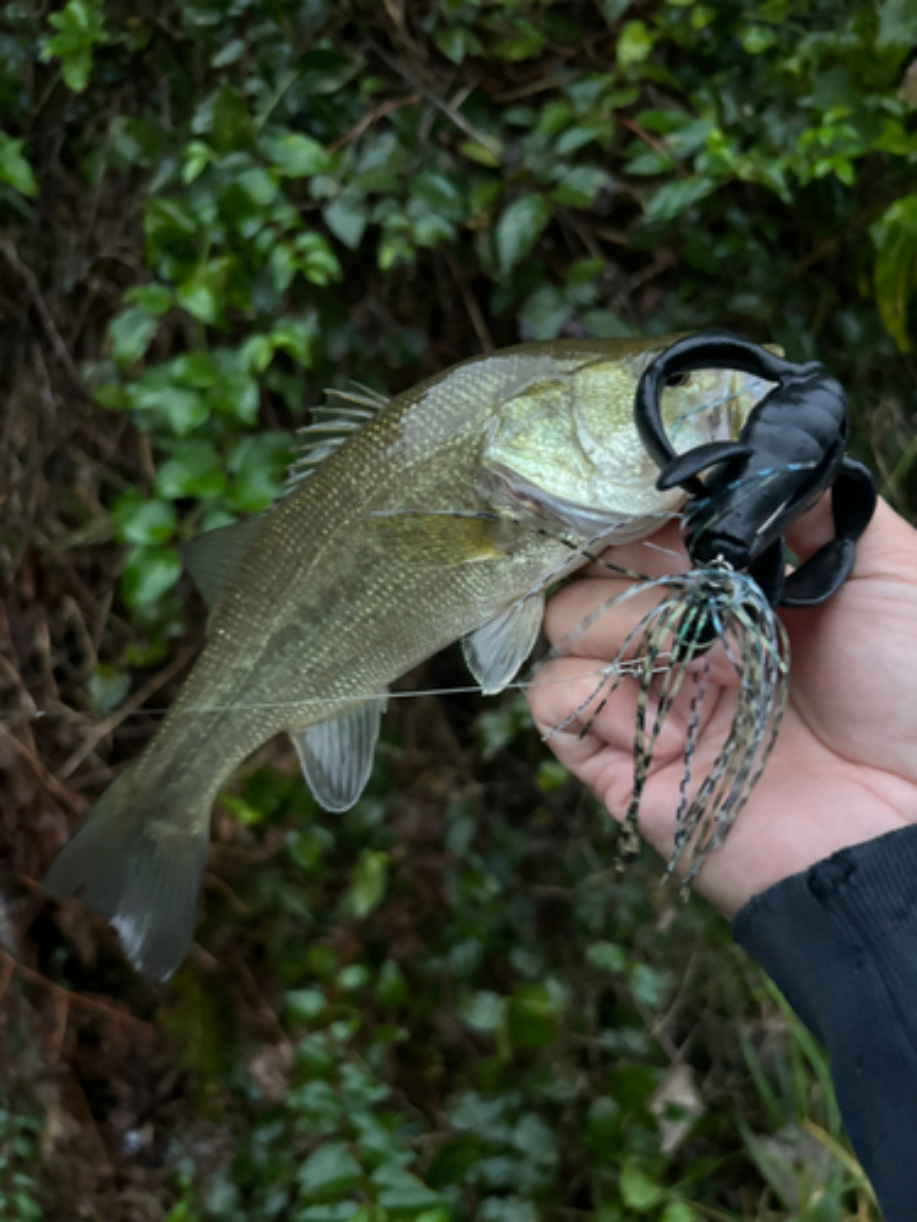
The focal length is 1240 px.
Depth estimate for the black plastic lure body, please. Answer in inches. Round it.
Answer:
10 in.
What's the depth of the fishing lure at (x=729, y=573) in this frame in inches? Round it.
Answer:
10 in.
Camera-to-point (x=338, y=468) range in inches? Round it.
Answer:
14 in.
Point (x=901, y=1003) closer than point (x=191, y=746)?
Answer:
Yep.
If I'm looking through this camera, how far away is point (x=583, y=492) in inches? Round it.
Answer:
13 in.
